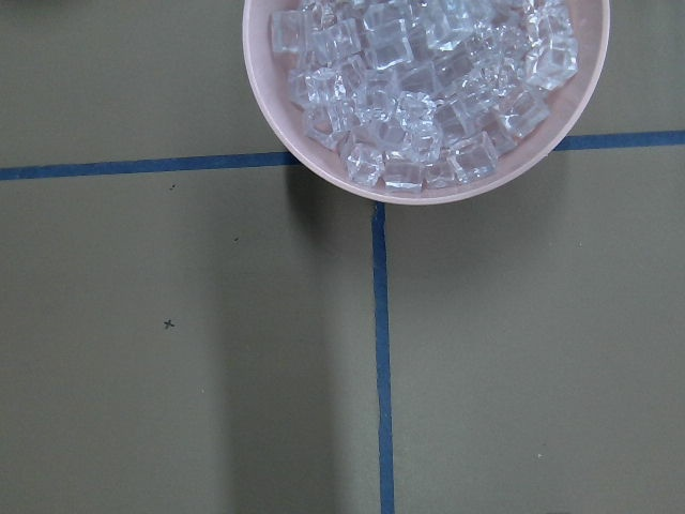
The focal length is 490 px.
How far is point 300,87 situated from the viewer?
1.055ft

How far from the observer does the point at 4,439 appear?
0.403 meters

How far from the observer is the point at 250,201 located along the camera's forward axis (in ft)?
1.259

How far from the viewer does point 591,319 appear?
36.2cm

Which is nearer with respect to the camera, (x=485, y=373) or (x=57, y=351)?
(x=485, y=373)

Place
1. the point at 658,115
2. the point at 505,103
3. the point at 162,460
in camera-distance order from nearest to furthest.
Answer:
1. the point at 505,103
2. the point at 658,115
3. the point at 162,460

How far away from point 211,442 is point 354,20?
325 millimetres

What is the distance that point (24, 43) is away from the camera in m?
0.399

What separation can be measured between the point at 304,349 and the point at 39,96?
11.62 inches

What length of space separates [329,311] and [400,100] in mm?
163

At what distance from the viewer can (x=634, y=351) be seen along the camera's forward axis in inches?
14.17

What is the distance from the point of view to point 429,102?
1.010 feet

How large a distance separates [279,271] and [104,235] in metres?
0.145

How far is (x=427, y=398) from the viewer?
0.373 m

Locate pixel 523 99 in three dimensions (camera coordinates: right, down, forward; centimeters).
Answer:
(11.1, -9.7, 30.6)

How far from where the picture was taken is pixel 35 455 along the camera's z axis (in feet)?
1.315

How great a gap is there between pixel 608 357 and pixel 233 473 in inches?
11.67

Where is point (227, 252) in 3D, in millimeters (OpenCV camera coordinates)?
(-91, -3, 386)

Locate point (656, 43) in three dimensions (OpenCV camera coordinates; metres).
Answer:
(0.227, -0.154, 0.357)

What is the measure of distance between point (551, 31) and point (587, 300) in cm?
18.7

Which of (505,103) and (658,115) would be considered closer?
(505,103)

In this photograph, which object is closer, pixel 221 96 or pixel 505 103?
pixel 505 103

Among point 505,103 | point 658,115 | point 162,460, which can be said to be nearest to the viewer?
point 505,103
